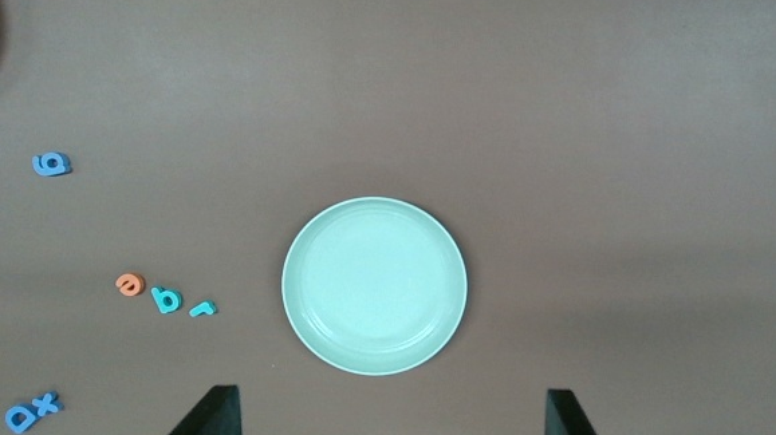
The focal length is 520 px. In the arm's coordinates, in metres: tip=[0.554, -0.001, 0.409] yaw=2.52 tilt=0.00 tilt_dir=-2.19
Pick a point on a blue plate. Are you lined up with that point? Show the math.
Blue plate: at (373, 271)
Where the gripper would land: (418, 226)
Gap right in the image: about -0.050 m
Gap up in the image: about -0.051 m
Image right, in the arm's axes = (cos(yaw), sin(yaw)) = (cos(2.52), sin(2.52)) = (-0.813, 0.582)
Image up, in the arm's axes = (-sin(yaw), cos(yaw)) = (-0.582, -0.813)
Move = gap right * image right + gap up * image up = -0.050 * (-0.813, 0.582) + (-0.051) * (-0.582, -0.813) = (0.070, 0.012) m
Target = tip + move = (0.554, -0.001) + (0.070, 0.012) = (0.624, 0.011) m
Length of the move = sqrt(0.070^2 + 0.012^2) = 0.071 m
Lined up (within 0.02 m)? 0.071 >= 0.02, so no
